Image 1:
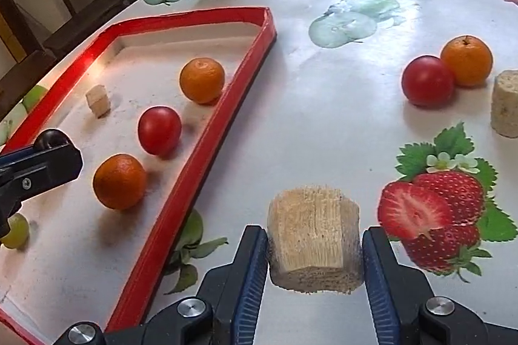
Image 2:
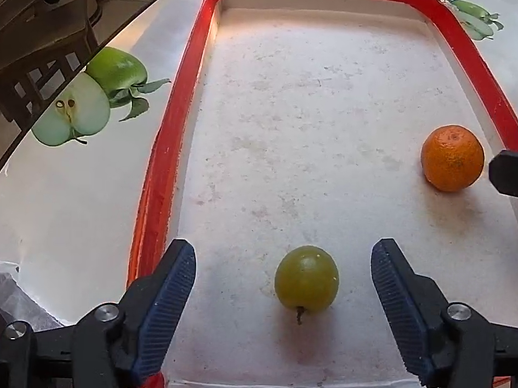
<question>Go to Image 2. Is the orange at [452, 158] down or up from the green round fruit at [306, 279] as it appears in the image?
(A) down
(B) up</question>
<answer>B</answer>
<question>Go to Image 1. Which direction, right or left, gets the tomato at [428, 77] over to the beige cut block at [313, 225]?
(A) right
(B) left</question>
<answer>B</answer>
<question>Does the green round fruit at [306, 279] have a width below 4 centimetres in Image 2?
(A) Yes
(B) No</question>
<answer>A</answer>
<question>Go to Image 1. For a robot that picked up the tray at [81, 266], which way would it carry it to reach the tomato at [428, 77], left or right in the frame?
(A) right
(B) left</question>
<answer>A</answer>
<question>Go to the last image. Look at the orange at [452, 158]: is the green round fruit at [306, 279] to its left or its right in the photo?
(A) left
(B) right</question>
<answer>A</answer>
